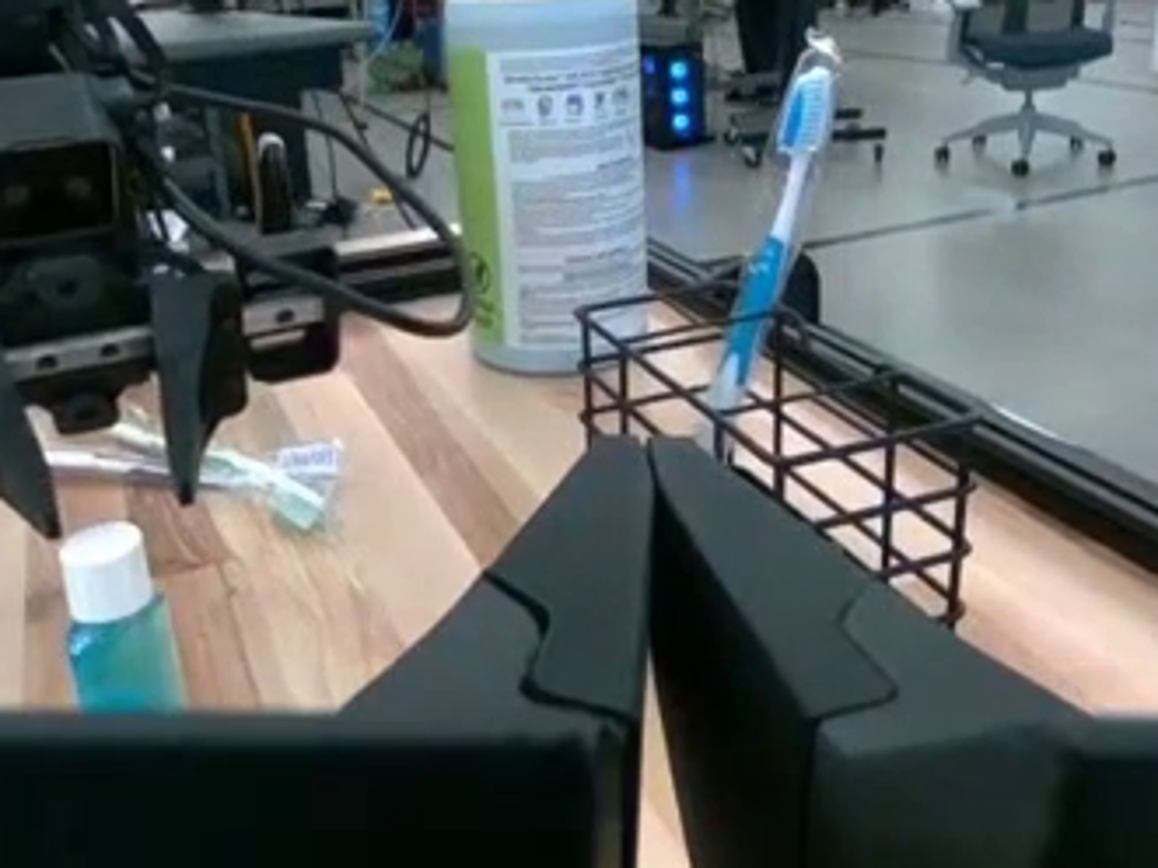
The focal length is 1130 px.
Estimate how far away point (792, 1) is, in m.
4.507
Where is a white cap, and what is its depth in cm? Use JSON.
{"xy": [103, 551], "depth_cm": 29.2}
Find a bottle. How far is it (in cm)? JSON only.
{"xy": [120, 617], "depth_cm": 29.1}
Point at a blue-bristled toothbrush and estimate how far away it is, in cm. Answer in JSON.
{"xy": [757, 306], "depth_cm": 44.3}
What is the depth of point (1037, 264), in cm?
331.9
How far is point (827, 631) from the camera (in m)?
0.066
